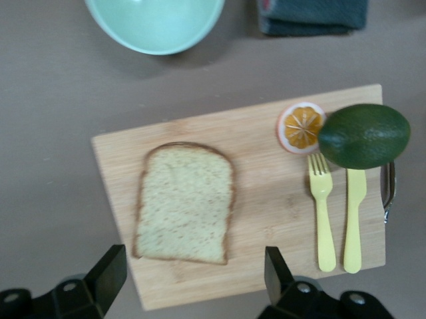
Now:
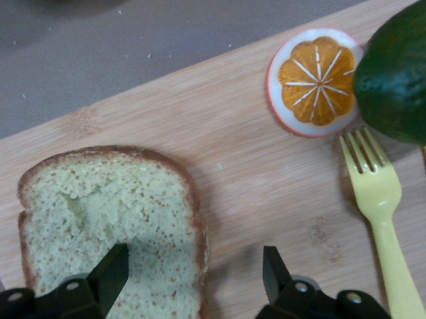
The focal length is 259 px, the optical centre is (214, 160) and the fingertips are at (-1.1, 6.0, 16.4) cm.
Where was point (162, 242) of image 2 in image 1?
[213, 195]
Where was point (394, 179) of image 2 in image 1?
[330, 180]
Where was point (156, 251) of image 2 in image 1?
[209, 200]
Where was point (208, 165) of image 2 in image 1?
[240, 160]
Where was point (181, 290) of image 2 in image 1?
[218, 221]
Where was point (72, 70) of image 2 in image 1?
[176, 97]
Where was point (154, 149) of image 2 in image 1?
[214, 147]
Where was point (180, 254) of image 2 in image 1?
[221, 202]
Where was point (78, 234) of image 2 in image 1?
[171, 186]
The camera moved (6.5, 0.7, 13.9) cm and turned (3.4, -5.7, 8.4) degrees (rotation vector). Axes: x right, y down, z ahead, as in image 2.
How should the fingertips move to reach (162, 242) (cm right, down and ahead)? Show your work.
In image 1: (213, 195)
Lens distortion: small
With the camera's turn undone = (213, 195) rotated by (-3.4, 5.7, -8.4) degrees = (245, 209)
Shift in x = 245 - 162 = 83 px
Pixels from centre = 245 - 214 = 31 px
Depth = (focal length × move right - pixels from centre × move ahead) / shift = (259 × 6.5 - 31 × 13.9) / 83 = (1683.5 - 430.9) / 83 = 1252.6 / 83 = 15.1 cm
Right of the camera = (x - centre x) × depth / focal length = (162 - 214) × 15.1 / 259 = -3.0 cm
Down from the camera = (y - centre y) × depth / focal length = (242 - 160) × 15.1 / 259 = 4.8 cm
From the fingertips = (right, down, depth) - fingertips = (-3.0, 4.8, 15.1) - (-1.1, 6.0, 16.4) = (-1.9, -1.2, -1.3) cm
Would closing now pinch that exact spot? maybe
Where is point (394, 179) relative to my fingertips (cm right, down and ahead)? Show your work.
In image 1: (330, 180)
Lens distortion: small
With the camera's turn undone = (330, 180) rotated by (-3.4, 5.7, -8.4) degrees = (366, 177)
Shift in x = 366 - 394 = -28 px
Pixels from centre = 366 - 214 = 152 px
Depth = (focal length × move right - pixels from centre × move ahead) / shift = (259 × 6.5 - 152 × 13.9) / (-28) = (1683.5 - 2112.8) / (-28) = -429.3 / (-28) = 15.3 cm
Right of the camera ≈ 10.8 cm
Down from the camera ≈ 1.2 cm
From the fingertips = (right, down, depth) - fingertips = (10.8, 1.2, 15.3) - (-1.1, 6.0, 16.4) = (11.9, -4.8, -1.1) cm
Would closing now pinch that exact spot? no
